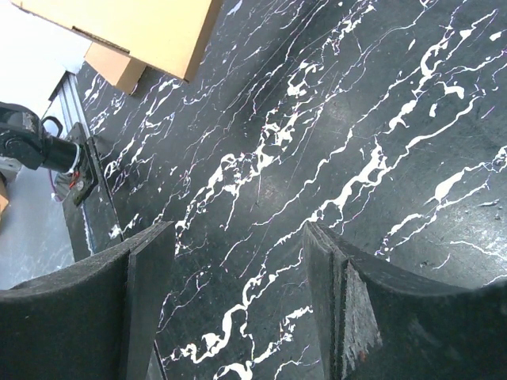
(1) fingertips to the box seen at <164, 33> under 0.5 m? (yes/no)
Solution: Yes
